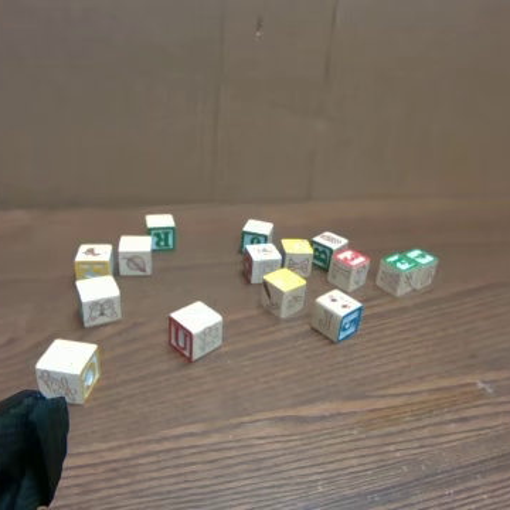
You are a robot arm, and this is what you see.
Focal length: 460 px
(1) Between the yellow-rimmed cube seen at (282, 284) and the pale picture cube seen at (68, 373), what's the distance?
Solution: Going straight from the yellow-rimmed cube seen at (282, 284) to the pale picture cube seen at (68, 373) covers 191 mm.
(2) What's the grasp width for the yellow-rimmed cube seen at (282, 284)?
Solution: For the yellow-rimmed cube seen at (282, 284), the width is 39 mm.
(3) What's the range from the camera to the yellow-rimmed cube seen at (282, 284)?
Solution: From the viewpoint of this photo, the yellow-rimmed cube seen at (282, 284) is 416 mm away.
